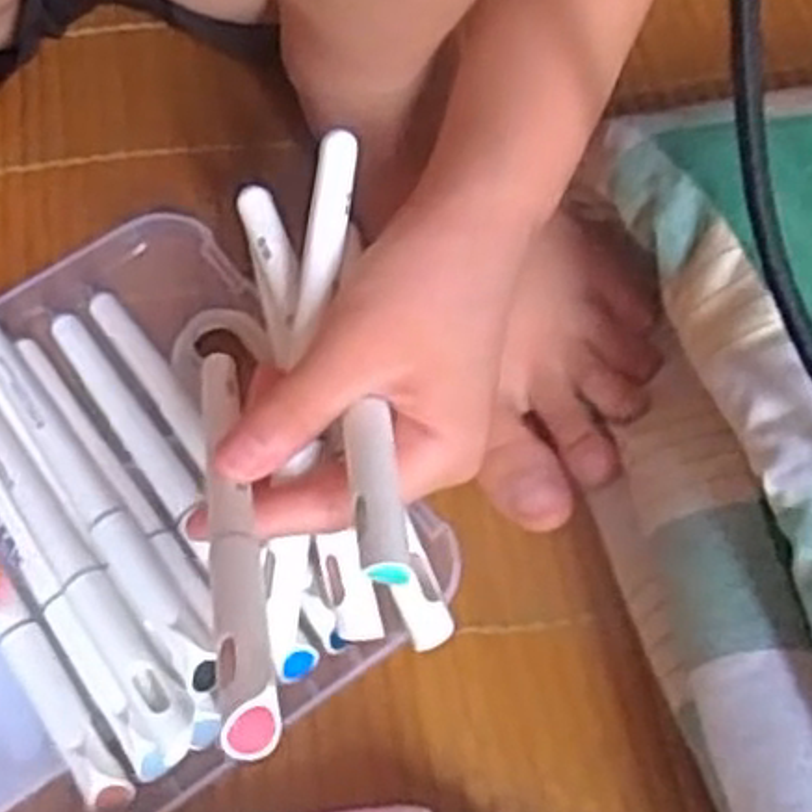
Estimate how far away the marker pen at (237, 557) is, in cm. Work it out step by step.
Edges: (222, 354), (255, 763)
True size parallel to the image plane ~ 9.9 cm
Size in the image = sqrt((255 - 222)**2 + (763 - 354)**2) = 410 px
Focal length ~ 1190 px
Depth = focal length * true size / size in the image = 1190 * 9.9 / 410 = 28.7 cm
